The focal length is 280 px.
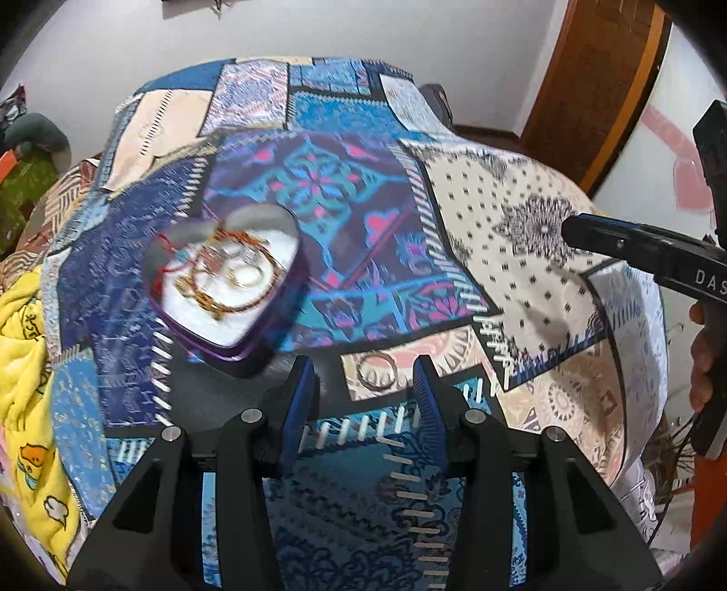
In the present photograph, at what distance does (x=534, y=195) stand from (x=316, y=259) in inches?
9.73

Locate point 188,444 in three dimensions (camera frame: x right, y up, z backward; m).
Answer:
(-0.053, -0.045, -0.062)

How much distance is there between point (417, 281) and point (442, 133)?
46.5 centimetres

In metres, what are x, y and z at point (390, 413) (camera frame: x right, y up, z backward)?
(0.014, -0.062, -0.136)

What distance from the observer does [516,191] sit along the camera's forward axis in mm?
274

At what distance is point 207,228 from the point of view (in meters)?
0.16

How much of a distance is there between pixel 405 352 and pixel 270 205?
0.407ft

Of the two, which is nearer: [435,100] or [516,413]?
[516,413]

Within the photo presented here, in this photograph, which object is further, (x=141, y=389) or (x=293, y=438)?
(x=141, y=389)

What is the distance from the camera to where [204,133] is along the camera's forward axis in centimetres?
37.9

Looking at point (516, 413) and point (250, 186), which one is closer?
point (516, 413)

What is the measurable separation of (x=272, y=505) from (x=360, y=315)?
0.394 ft

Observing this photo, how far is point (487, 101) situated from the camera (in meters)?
1.46

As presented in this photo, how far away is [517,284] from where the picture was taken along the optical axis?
211mm

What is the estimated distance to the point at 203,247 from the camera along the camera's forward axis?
0.15m

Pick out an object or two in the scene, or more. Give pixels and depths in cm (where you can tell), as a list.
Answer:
- loose ring [375, 371]
- wooden door [591, 82]
- yellow blanket [23, 364]
- patchwork bedspread [500, 218]: 25.3 cm
- purple heart-shaped tin [227, 291]: 13.3 cm

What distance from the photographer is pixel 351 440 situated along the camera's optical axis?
4.73 inches

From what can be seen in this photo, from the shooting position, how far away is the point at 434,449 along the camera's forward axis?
7.6cm
